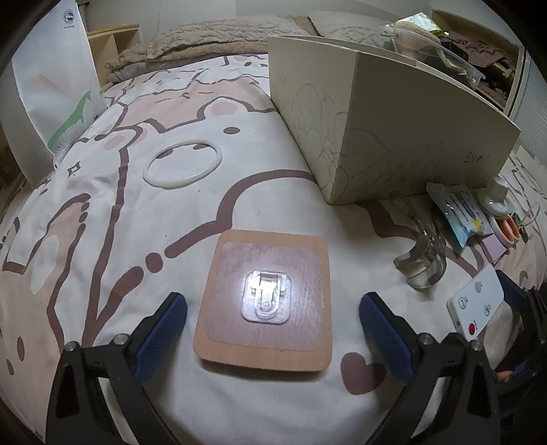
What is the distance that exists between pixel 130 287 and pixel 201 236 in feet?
0.190

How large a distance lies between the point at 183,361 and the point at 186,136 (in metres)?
0.233

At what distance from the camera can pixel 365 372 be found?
83 mm

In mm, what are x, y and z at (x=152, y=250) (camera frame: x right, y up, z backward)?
(-78, -11, -123)

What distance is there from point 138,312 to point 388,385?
0.144 metres

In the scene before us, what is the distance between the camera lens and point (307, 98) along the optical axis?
148mm

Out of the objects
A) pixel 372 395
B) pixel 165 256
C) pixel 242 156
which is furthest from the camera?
pixel 242 156

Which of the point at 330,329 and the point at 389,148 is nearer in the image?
the point at 330,329

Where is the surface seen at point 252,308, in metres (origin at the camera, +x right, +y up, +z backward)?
(-0.009, -0.034, -0.092)

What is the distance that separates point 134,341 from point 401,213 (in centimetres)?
19.3

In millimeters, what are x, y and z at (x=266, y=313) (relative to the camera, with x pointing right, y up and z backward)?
(-2, -36, -91)

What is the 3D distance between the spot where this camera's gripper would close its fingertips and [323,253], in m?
0.042

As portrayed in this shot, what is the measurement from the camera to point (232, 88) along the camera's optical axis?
1.091ft

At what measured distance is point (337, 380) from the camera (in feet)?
0.268

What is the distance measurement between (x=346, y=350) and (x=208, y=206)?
0.130 metres

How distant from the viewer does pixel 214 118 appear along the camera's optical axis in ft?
0.818

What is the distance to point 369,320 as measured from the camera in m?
0.093

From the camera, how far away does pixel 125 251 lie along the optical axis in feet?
0.396

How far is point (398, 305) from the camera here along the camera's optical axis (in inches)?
4.15

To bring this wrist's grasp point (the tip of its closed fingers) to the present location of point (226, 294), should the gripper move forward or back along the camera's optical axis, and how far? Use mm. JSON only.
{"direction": "back", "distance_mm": 34}

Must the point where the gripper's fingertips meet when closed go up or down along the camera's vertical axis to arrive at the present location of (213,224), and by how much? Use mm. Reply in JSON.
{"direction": "up", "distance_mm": 42}

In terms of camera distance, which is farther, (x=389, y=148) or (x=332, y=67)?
(x=389, y=148)

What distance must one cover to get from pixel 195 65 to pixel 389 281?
767 mm

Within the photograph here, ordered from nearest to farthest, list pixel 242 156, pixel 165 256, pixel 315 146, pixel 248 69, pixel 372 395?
pixel 372 395 → pixel 165 256 → pixel 315 146 → pixel 242 156 → pixel 248 69

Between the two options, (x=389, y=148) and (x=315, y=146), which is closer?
(x=389, y=148)

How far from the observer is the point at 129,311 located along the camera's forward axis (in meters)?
0.095

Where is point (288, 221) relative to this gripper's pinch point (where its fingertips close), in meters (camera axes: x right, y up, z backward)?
(0.012, 0.043, -0.014)
